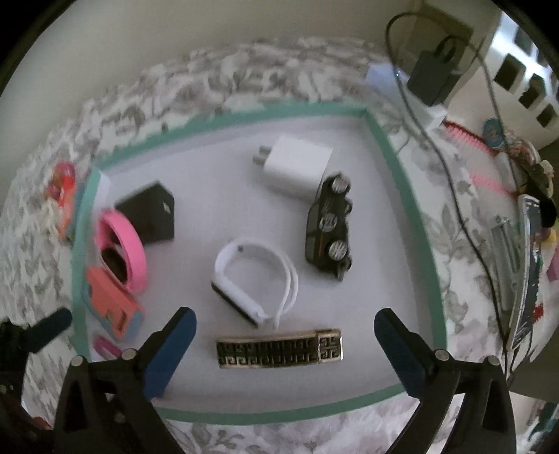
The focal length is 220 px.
1. So how far away from us is the spot at pixel column 241, row 79 in this picture?
[a] 215 mm [b] 63 mm [c] 117 mm [d] 397 mm
a
2. So how far away from us is the spot at pixel column 100, row 277 in this picture?
[a] 131 mm [b] 63 mm
a
3. So how far away from us is the spot at pixel column 139, row 170 in this picture?
[a] 179 mm [b] 351 mm
a
4. So how far away from us is the spot at pixel column 413, row 323 in this picture?
[a] 75 mm [b] 136 mm
b
5. So how far away from us is the spot at pixel column 432, row 363 in this picture?
[a] 119 mm [b] 56 mm
b
6. So how far away from us is the spot at pixel column 343, row 92 in this picture?
[a] 208 mm [b] 315 mm
a
7. Camera-to-spot at pixel column 297, row 397 range?
[a] 88 mm [b] 179 mm [c] 126 mm
c
